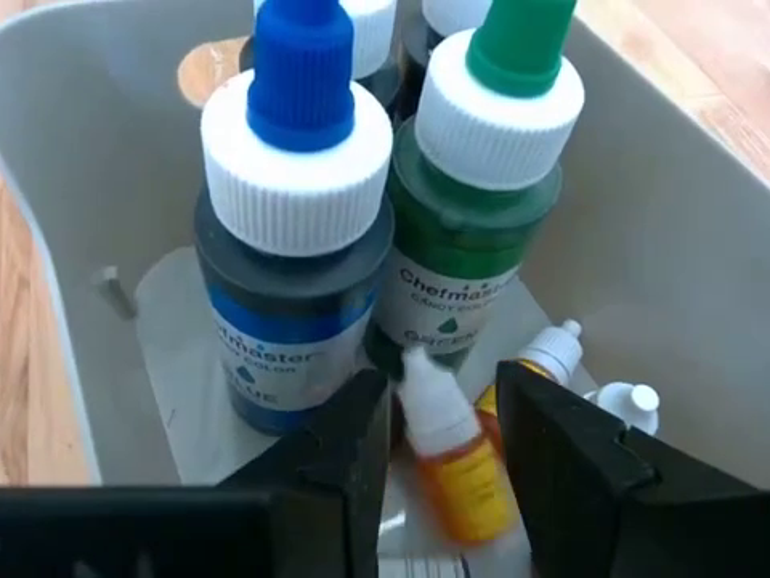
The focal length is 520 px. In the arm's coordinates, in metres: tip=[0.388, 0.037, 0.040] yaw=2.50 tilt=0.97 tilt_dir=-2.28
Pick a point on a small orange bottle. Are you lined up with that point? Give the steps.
Small orange bottle: at (451, 442)
Going straight down, the gripper lands at: (429, 415)
Error right in the picture ≈ 0.006 m
Error up in the picture ≈ -0.006 m
Picture right, in the arm's axes = (cos(yaw), sin(yaw)) = (cos(2.50), sin(2.50)) = (-0.801, 0.598)
Picture up, in the arm's axes = (-sin(yaw), cos(yaw)) = (-0.598, -0.801)
Move = error right × picture right + error up × picture up = 0.006 × (-0.801, 0.598) + (-0.006) × (-0.598, -0.801) = (-0.001, 0.008) m
New position = tip + move = (0.388, 0.037) + (-0.001, 0.008) = (0.387, 0.045) m
Distance to move = √((-0.001)² + 0.008²) = 0.008 m
Lined up (within 0.02 m)? 0.008 < 0.02, so yes
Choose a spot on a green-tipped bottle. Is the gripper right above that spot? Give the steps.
Green-tipped bottle: at (480, 209)
Going straight down, the gripper lands at: (429, 415)
Error right in the picture ≈ 0.003 m
Error up in the picture ≈ 0.021 m
Picture right, in the arm's axes = (cos(yaw), sin(yaw)) = (cos(2.50), sin(2.50)) = (-0.801, 0.598)
Picture up, in the arm's axes = (-sin(yaw), cos(yaw)) = (-0.598, -0.801)
Move = error right × picture right + error up × picture up = 0.003 × (-0.801, 0.598) + 0.021 × (-0.598, -0.801) = (-0.015, -0.015) m
New position = tip + move = (0.388, 0.037) + (-0.015, -0.015) = (0.373, 0.022) m
Distance to move = √((-0.015)² + (-0.015)²) = 0.021 m
Lined up (within 0.02 m)? 0.021 ≥ 0.02, so no
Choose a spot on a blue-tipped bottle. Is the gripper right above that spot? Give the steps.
Blue-tipped bottle: at (286, 241)
Going straight down, the gripper lands at: (429, 415)
Error right in the picture ≈ -0.031 m
Error up in the picture ≈ 0.004 m
Picture right, in the arm's axes = (cos(yaw), sin(yaw)) = (cos(2.50), sin(2.50)) = (-0.801, 0.598)
Picture up, in the arm's axes = (-sin(yaw), cos(yaw)) = (-0.598, -0.801)
Move = error right × picture right + error up × picture up = -0.031 × (-0.801, 0.598) + 0.004 × (-0.598, -0.801) = (0.022, -0.022) m
New position = tip + move = (0.388, 0.037) + (0.022, -0.022) = (0.410, 0.015) m
Distance to move = √(0.022² + (-0.022)²) = 0.031 m
Lined up (within 0.02 m)? 0.031 ≥ 0.02, so no
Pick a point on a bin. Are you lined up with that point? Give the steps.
Bin: at (746, 275)
Going straight down, the gripper lands at: (429, 415)
Error right in the picture ≈ 0.067 m
Error up in the picture ≈ 0.021 m
Picture right, in the arm's axes = (cos(yaw), sin(yaw)) = (cos(2.50), sin(2.50)) = (-0.801, 0.598)
Picture up, in the arm's axes = (-sin(yaw), cos(yaw)) = (-0.598, -0.801)
Move = error right × picture right + error up × picture up = 0.067 × (-0.801, 0.598) + 0.021 × (-0.598, -0.801) = (-0.066, 0.023) m
New position = tip + move = (0.388, 0.037) + (-0.066, 0.023) = (0.322, 0.060) m
Distance to move = √((-0.066)² + 0.023²) = 0.070 m
Lined up (within 0.02 m)? 0.070 ≥ 0.02, so no
